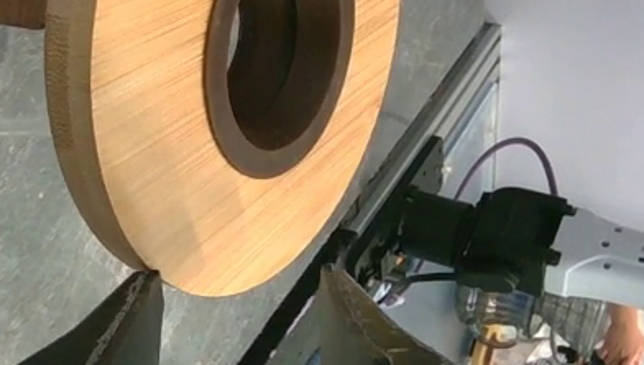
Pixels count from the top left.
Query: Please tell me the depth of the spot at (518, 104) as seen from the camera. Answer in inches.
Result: 36.7
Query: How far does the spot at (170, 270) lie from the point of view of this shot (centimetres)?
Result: 14.5
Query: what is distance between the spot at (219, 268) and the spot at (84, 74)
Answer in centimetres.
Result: 6.2
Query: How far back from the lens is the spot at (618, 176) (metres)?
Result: 0.936
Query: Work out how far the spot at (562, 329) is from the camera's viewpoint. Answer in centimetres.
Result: 92.9
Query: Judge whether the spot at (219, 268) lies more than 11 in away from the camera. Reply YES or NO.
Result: NO.
